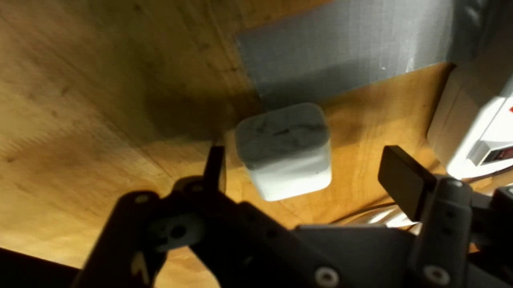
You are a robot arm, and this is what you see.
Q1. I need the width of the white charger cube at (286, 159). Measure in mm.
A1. About 38 millimetres

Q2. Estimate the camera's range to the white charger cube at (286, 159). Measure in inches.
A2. About 5.0 inches

